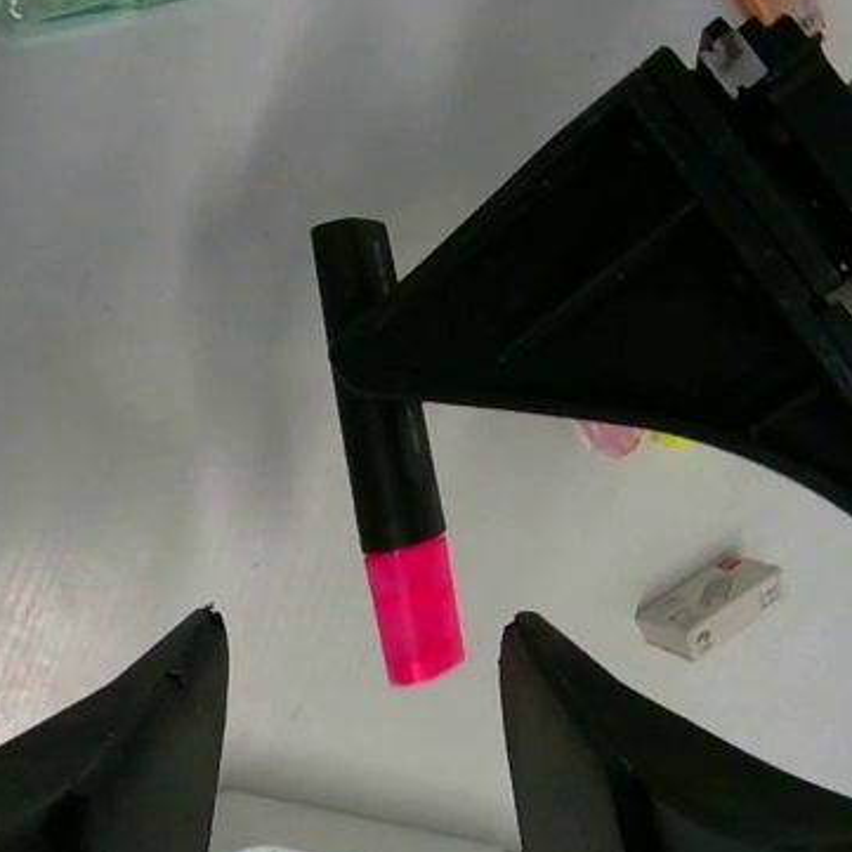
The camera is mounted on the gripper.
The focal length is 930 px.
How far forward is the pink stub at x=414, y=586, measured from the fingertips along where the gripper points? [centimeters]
about 4.0 cm

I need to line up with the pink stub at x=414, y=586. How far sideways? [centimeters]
1.1 cm to the right

